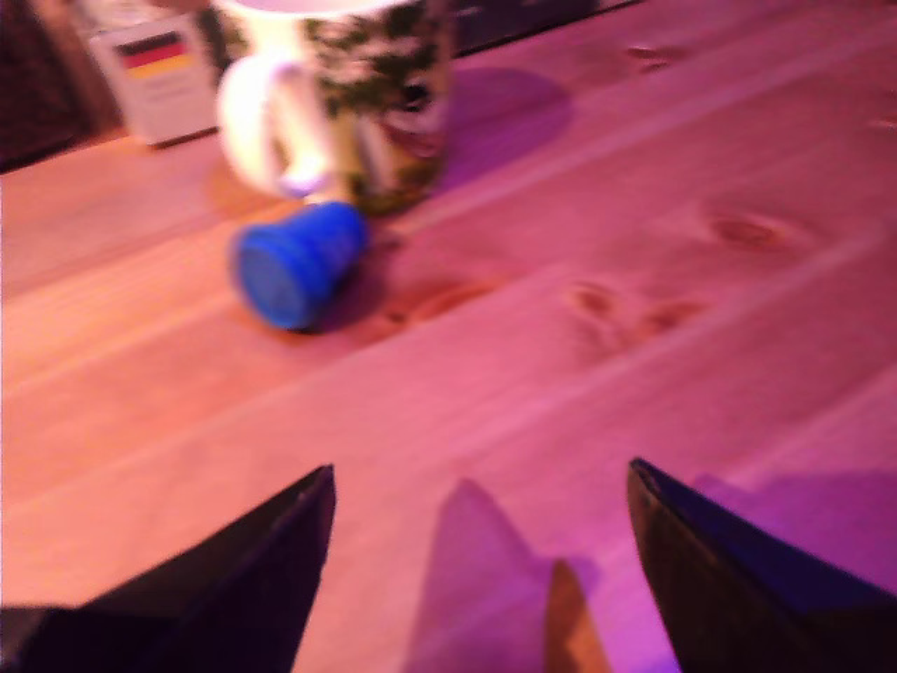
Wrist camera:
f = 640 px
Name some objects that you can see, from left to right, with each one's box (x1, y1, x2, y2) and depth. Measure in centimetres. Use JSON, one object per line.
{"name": "small white box", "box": [78, 13, 220, 144], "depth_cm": 27.6}
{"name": "white floral mug", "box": [214, 0, 453, 215], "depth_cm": 21.5}
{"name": "blue plastic cap", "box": [235, 229, 329, 329], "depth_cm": 19.8}

